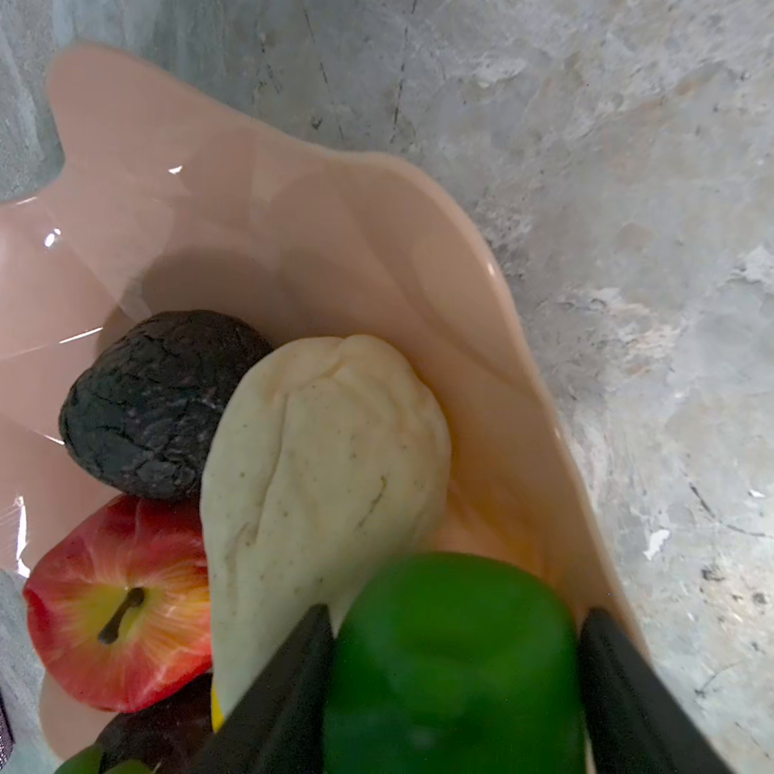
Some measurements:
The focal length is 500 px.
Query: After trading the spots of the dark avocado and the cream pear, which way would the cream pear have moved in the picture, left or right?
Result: left
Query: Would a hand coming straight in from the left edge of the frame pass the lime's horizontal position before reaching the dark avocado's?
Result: no
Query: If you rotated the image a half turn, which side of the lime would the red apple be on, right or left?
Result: right
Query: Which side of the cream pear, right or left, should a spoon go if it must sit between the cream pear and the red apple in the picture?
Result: left
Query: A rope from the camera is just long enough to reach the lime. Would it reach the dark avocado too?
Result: no
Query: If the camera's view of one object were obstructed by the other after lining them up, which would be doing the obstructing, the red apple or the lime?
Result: the lime
